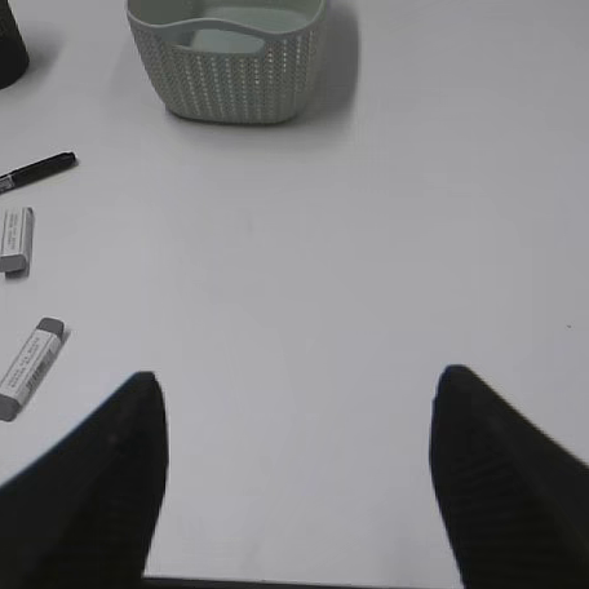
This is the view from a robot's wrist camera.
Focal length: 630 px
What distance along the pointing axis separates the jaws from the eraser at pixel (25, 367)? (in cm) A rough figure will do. 23 cm forward.
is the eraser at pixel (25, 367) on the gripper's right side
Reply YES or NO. NO
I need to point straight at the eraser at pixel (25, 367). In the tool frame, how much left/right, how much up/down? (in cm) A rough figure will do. 16 cm left, 13 cm down.
